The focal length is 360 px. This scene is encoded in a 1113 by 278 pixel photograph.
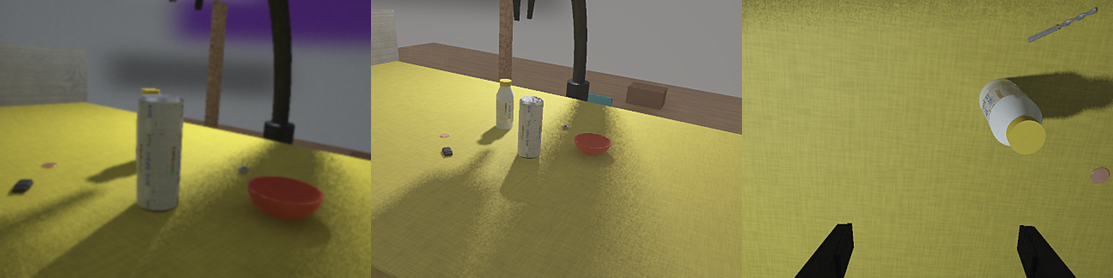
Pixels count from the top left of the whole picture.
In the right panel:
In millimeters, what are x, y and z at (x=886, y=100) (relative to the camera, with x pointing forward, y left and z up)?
(418, 47, 44)

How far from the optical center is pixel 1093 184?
45.4 cm

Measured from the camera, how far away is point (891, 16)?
0.39 meters

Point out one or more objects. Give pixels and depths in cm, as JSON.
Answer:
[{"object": "coin", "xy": [1099, 175], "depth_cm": 44.8}, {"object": "bottle", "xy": [1012, 116], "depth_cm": 31.1}]

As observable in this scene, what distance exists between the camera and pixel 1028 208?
0.47m

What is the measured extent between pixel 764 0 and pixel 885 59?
137mm

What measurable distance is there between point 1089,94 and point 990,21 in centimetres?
14.2

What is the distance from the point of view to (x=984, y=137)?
0.43 m

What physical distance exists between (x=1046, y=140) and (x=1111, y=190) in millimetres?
113

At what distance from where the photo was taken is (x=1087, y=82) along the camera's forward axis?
409 millimetres

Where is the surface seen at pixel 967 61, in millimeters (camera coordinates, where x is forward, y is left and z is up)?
(401, -44, 85)

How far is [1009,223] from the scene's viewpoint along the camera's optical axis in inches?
18.71

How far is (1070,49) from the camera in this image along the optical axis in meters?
0.40

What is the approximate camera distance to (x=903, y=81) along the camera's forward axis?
410 millimetres
